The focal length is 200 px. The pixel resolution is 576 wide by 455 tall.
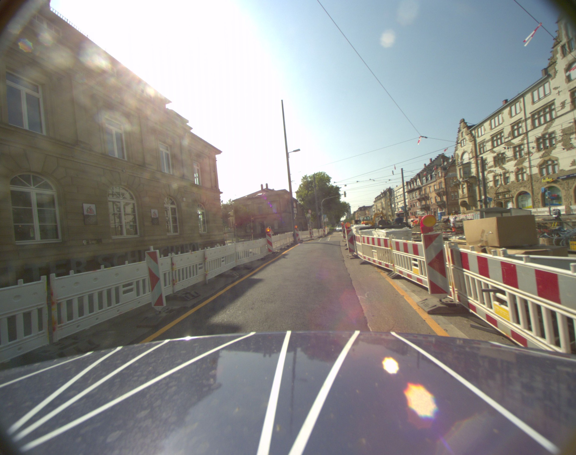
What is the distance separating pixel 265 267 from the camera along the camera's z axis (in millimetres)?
8324

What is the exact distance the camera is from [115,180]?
10.7m

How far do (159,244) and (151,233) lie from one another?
0.88 meters

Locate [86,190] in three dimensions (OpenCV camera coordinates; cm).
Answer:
(-940, -180, 938)

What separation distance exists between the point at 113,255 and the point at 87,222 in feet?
6.38

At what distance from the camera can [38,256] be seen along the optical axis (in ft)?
25.2

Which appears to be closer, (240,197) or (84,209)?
(84,209)

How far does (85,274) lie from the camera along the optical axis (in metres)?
8.96

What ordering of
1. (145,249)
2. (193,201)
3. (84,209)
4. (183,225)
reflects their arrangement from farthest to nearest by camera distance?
(193,201), (183,225), (145,249), (84,209)

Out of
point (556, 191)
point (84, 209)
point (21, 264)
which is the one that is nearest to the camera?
point (21, 264)

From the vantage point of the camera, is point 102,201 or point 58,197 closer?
point 58,197

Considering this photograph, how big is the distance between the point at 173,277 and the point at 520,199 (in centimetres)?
5023

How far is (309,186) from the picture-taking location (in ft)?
190

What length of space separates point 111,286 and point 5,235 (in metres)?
7.33

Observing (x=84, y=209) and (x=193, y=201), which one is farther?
(x=193, y=201)

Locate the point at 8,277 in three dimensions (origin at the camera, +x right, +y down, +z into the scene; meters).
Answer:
(-9.20, 1.55, 6.64)

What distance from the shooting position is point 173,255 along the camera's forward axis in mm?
13308

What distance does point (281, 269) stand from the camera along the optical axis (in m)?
7.87

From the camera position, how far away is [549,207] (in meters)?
28.9

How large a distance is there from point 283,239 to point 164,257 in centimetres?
801

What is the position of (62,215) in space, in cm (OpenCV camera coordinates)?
(-957, -61, 854)

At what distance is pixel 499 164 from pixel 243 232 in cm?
5264

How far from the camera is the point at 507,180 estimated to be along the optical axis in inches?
1392
